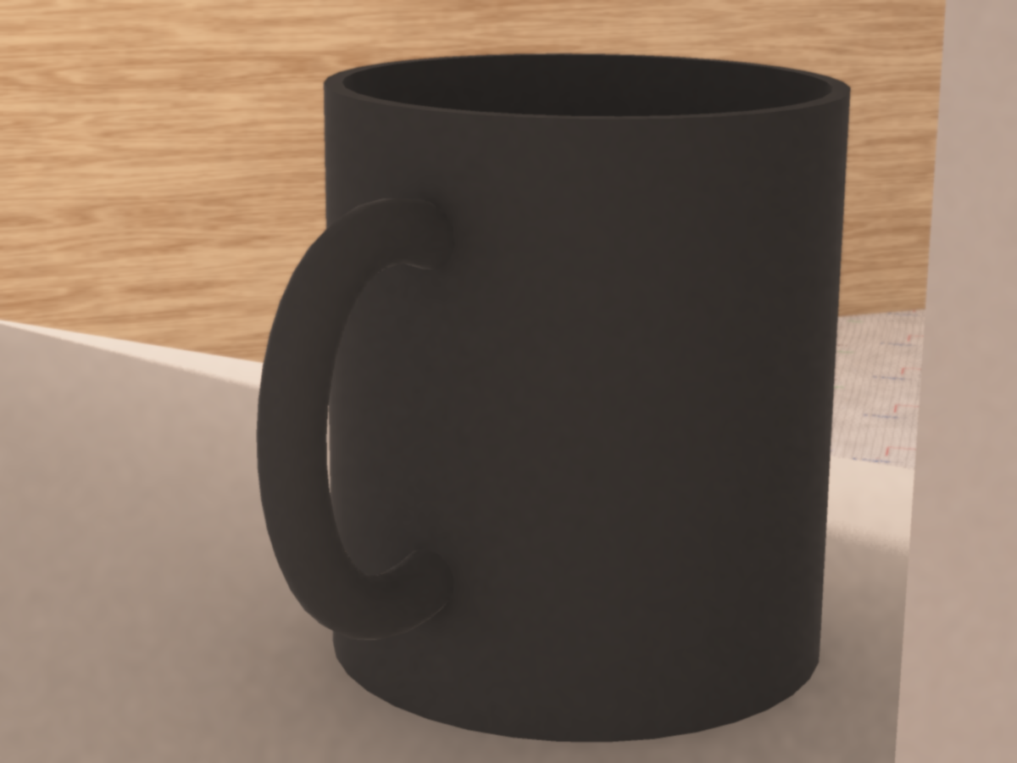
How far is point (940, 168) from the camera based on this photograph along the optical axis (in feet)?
0.52

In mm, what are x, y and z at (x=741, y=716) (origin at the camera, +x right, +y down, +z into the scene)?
(38, 55, 323)

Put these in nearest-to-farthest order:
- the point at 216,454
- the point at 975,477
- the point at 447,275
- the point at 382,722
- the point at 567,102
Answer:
the point at 975,477 → the point at 447,275 → the point at 382,722 → the point at 567,102 → the point at 216,454

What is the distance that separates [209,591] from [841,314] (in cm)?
442.9

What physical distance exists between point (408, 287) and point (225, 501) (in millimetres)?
134

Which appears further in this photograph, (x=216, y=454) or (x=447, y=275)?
(x=216, y=454)

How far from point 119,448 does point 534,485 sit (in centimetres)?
18.3

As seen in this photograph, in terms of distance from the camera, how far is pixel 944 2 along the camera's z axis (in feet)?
15.09

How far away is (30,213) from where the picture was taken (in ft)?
13.06

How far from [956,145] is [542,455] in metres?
0.15

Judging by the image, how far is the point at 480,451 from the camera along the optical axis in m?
0.30

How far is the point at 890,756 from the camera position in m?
0.31

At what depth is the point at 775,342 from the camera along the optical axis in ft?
1.01

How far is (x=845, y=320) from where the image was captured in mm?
4686

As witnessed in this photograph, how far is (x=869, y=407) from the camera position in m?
3.98

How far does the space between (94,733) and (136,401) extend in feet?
0.63

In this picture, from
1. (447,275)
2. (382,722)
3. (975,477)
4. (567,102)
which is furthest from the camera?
(567,102)

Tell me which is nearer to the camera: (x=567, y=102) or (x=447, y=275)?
(x=447, y=275)

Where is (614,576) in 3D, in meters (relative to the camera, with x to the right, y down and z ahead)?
(0.016, 0.030, 0.307)

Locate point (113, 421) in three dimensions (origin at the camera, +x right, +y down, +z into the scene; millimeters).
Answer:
(-96, 10, 481)

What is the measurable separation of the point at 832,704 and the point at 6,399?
0.827ft

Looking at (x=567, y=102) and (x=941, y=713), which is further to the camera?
(x=567, y=102)

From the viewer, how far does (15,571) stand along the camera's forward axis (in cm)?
38.4
